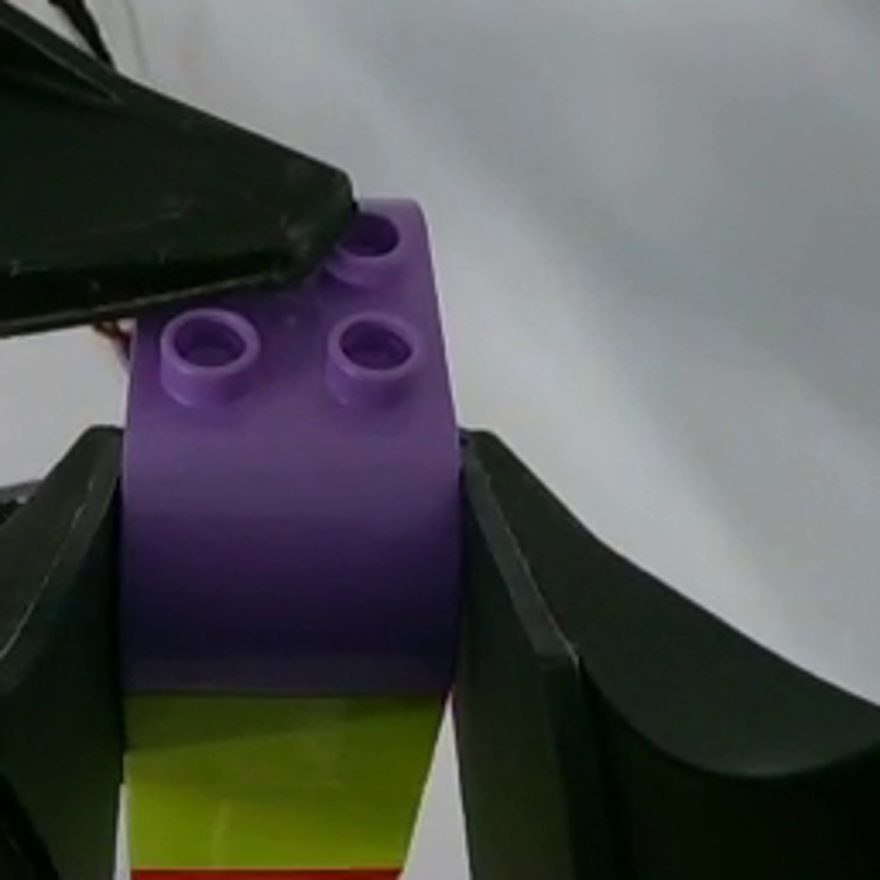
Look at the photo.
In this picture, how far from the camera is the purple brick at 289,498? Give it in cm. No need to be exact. That's 12 cm.
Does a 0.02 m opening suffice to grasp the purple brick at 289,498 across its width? No.
